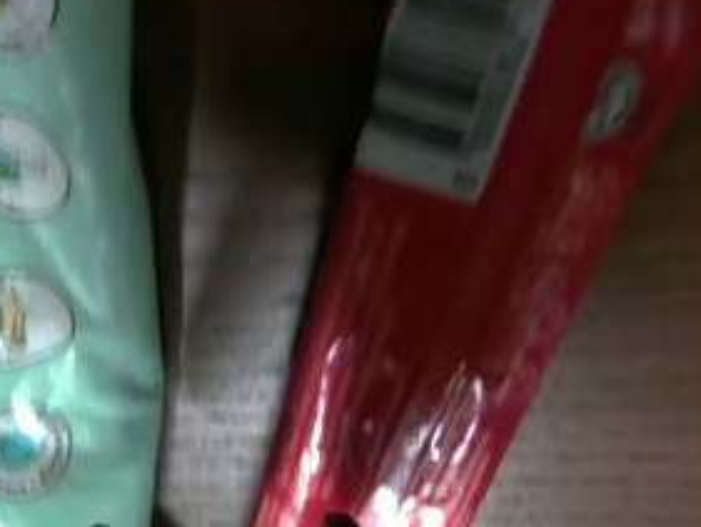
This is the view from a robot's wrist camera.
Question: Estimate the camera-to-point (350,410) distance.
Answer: Close to 10.1 centimetres.

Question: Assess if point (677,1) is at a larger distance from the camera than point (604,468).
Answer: nope

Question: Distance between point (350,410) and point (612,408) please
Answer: They're about 3.3 centimetres apart.

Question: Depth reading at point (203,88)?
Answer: Roughly 9.3 centimetres from the viewpoint.

